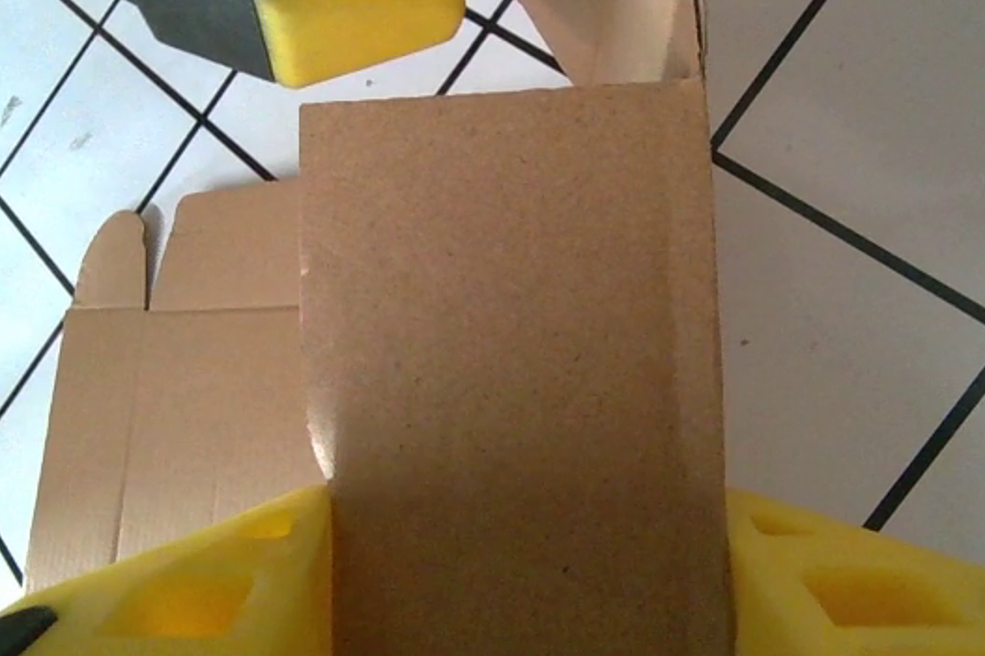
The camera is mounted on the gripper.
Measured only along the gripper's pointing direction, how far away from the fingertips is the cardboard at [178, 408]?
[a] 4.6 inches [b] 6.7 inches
b
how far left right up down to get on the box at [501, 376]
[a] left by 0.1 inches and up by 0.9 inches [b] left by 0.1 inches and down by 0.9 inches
a
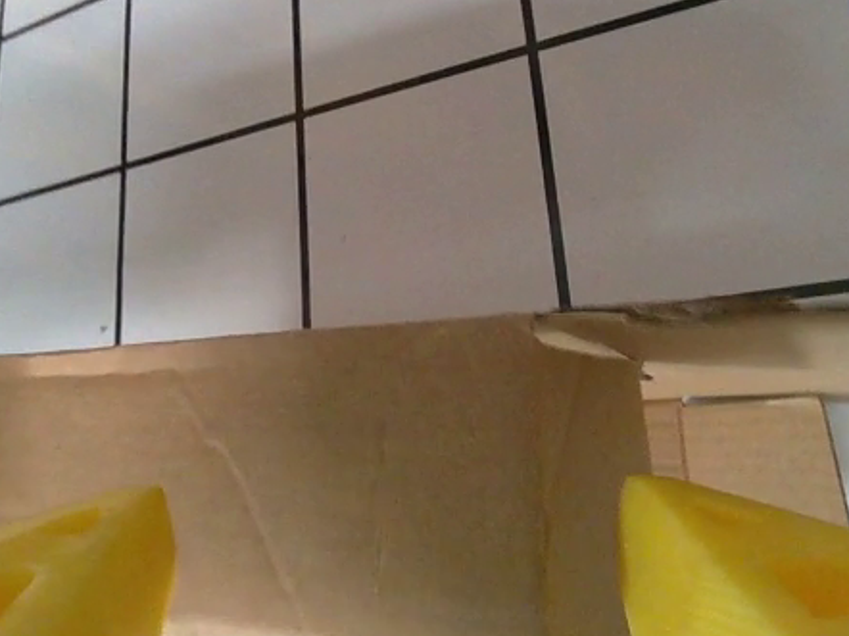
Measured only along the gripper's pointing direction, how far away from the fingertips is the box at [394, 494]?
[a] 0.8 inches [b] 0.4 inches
b
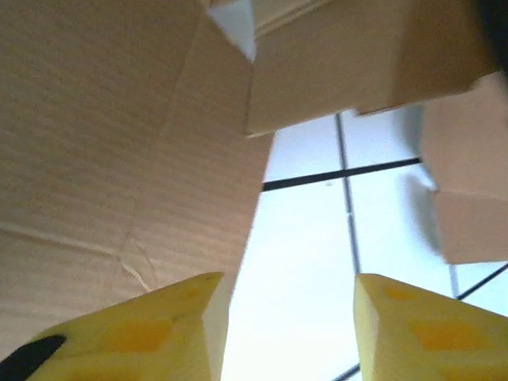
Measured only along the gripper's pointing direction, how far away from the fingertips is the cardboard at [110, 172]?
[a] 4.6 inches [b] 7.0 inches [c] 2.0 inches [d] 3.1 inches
c
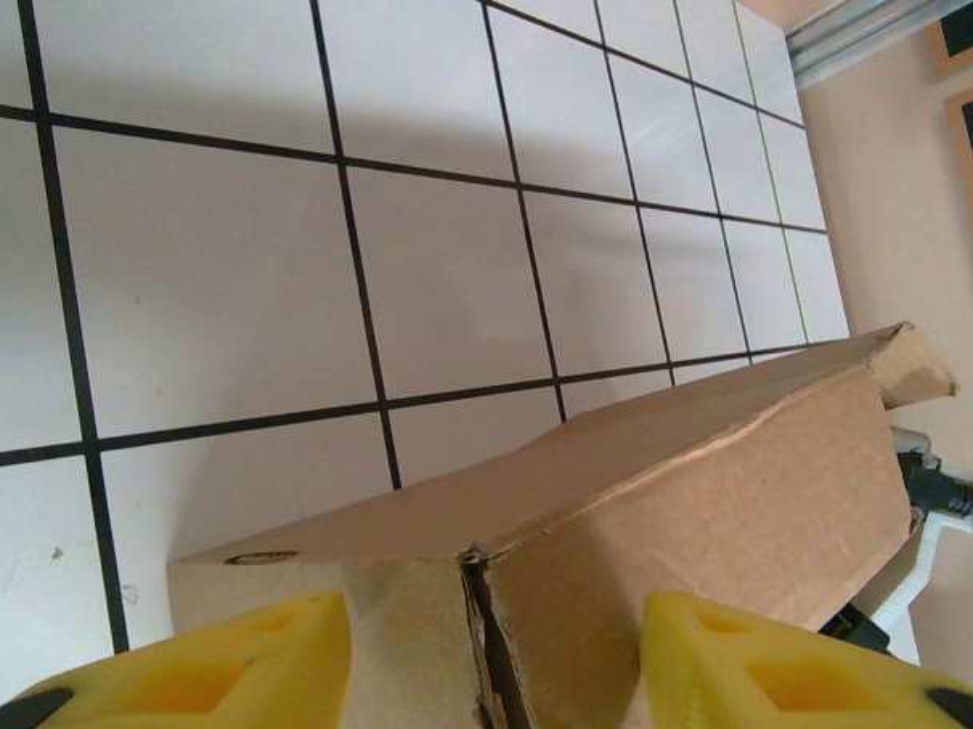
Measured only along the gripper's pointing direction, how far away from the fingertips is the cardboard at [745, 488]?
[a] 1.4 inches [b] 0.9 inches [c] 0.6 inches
a
